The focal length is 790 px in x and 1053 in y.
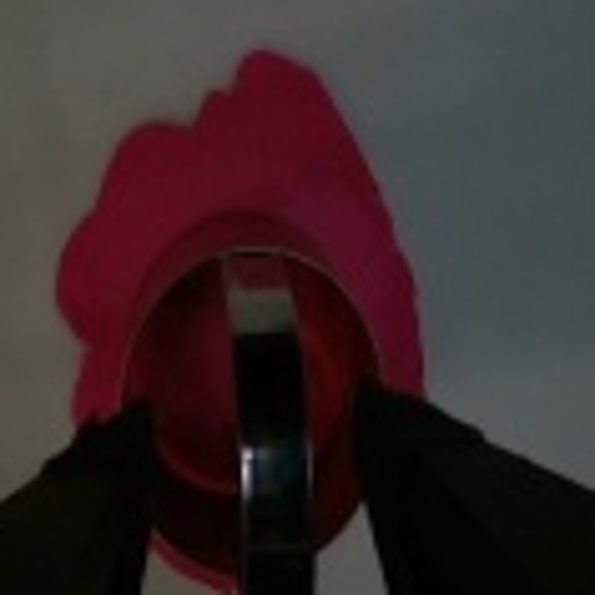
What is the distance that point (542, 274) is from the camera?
0.21 m

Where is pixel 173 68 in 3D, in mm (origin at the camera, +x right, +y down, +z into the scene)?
(-29, -39, 181)

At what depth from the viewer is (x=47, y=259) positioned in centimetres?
18.4

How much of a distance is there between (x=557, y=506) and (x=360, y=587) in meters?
0.12

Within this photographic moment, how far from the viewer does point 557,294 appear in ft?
0.68

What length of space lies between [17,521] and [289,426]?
50 mm

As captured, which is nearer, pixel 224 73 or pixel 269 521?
pixel 269 521

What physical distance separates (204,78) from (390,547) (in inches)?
3.71

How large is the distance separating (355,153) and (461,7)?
0.04 meters

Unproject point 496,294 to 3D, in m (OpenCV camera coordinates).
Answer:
(0.049, 0.000, 0.205)

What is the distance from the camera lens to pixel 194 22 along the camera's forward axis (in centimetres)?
18.0

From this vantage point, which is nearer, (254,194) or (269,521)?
(269,521)

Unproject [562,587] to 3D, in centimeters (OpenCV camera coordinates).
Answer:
(2.6, 2.2, 8.1)

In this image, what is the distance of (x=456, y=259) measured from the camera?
20.1 centimetres

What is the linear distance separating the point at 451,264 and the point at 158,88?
7.9cm

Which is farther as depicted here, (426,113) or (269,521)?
(426,113)

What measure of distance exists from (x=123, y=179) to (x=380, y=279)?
65 mm

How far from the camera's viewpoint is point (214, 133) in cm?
18.5

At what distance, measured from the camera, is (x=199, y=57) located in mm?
181

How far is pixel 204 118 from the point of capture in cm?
18.4

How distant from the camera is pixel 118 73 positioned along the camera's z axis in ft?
0.59
